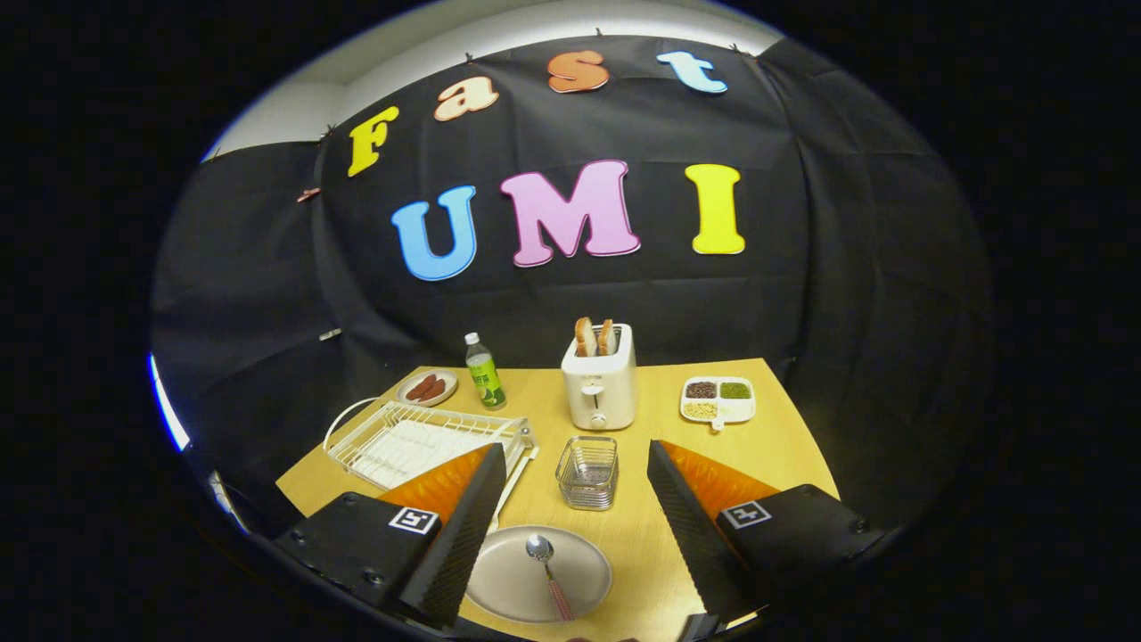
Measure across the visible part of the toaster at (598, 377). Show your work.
Real size ≈ 12.1 cm
Endpoints: (564, 380), (634, 375)
Size in the image = √((634 − 564)² + (380 − 375)²) = 70 px
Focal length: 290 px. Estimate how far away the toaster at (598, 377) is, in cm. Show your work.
Depth = focal length × real size ÷ size in the image = 290 × 12.1 ÷ 70 = 50.1 cm
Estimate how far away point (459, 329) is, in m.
0.90
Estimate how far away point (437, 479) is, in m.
0.10
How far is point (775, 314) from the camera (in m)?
0.76
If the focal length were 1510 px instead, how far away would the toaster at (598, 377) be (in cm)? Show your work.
Depth = focal length × real size ÷ size in the image = 1510 × 12.1 ÷ 70 = 261.0 cm
